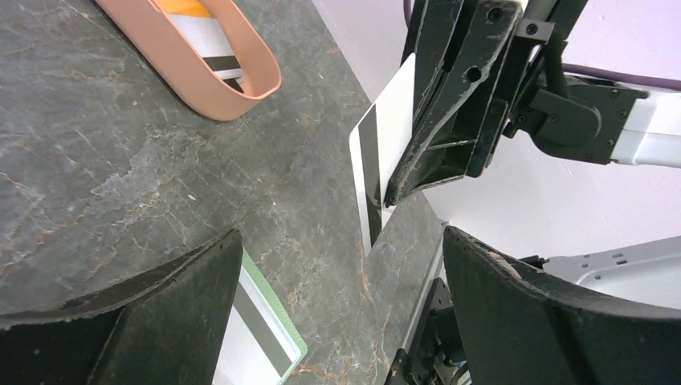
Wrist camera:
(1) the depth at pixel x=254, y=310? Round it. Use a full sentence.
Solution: From where the picture was taken, pixel x=254, y=310 is about 22 cm away.
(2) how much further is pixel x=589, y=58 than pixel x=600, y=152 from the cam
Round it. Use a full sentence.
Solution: The difference in camera distance, pixel x=589, y=58 minus pixel x=600, y=152, is 26 cm.
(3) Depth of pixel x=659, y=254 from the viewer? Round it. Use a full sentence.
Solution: Relative to the camera, pixel x=659, y=254 sits at a depth of 31 cm.
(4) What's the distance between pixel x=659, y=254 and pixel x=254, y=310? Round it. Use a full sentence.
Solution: The segment joining pixel x=659, y=254 and pixel x=254, y=310 has a length of 36 cm.
